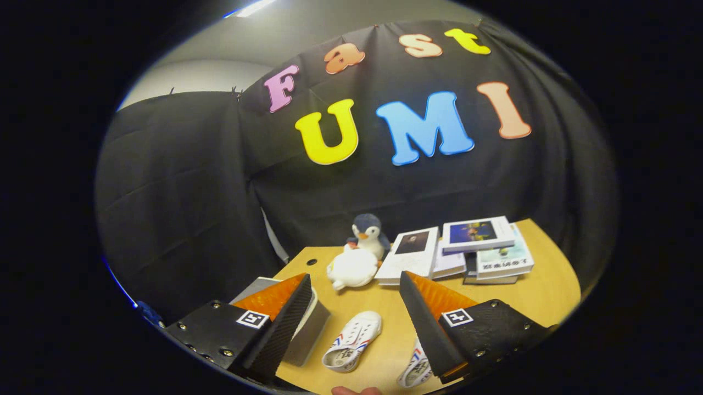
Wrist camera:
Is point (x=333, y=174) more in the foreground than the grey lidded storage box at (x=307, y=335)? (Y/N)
N.

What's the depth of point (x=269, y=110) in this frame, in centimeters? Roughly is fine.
~92 cm.

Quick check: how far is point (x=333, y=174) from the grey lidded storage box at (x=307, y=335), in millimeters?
~767 mm.

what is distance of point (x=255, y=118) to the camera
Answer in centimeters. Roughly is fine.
~99 cm.

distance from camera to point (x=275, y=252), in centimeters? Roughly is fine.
~121 cm.

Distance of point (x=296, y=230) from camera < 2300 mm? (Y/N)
Y.

